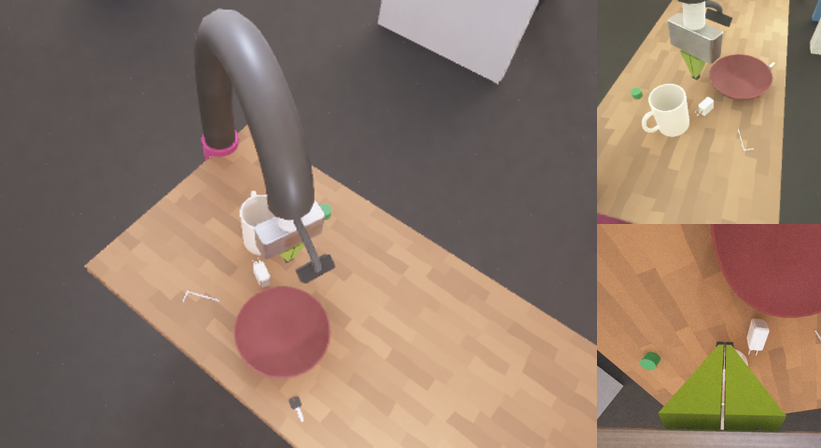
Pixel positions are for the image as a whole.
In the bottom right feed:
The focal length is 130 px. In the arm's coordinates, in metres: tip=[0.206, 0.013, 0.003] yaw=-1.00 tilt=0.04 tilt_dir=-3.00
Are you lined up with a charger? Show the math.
Charger: pixel (757, 335)
Going straight down, the gripper lands at: (726, 315)
Gap right in the image: about 0.045 m
Gap up in the image: about -0.013 m
Image right, in the arm's axes = (cos(yaw), sin(yaw)) = (cos(-1.00), sin(-1.00)) = (0.540, -0.841)
Image up, in the arm's axes = (-sin(yaw), cos(yaw)) = (0.841, 0.540)
Move = gap right * image right + gap up * image up = 0.045 * (0.540, -0.841) + (-0.013) * (0.841, 0.540) = (0.013, -0.045) m
Target = tip + move = (0.206, 0.013) + (0.013, -0.045) = (0.219, -0.032) m
Distance to move = sqrt(0.013^2 + (-0.045)^2) = 0.047 m
Lined up (within 0.02 m)? 0.047 >= 0.02, so no
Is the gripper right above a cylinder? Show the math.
Cylinder: pixel (650, 360)
Going straight down, the gripper lands at: (726, 315)
Gap right in the image: about -0.140 m
Gap up in the image: about -0.089 m
Image right, in the arm's axes = (cos(yaw), sin(yaw)) = (cos(-1.00), sin(-1.00)) = (0.540, -0.841)
Image up, in the arm's axes = (-sin(yaw), cos(yaw)) = (0.841, 0.540)
Move = gap right * image right + gap up * image up = -0.140 * (0.540, -0.841) + (-0.089) * (0.841, 0.540) = (-0.150, 0.070) m
Target = tip + move = (0.206, 0.013) + (-0.150, 0.070) = (0.056, 0.083) m
Distance to move = sqrt((-0.150)^2 + 0.070^2) = 0.166 m
Lined up (within 0.02 m)? 0.166 >= 0.02, so no
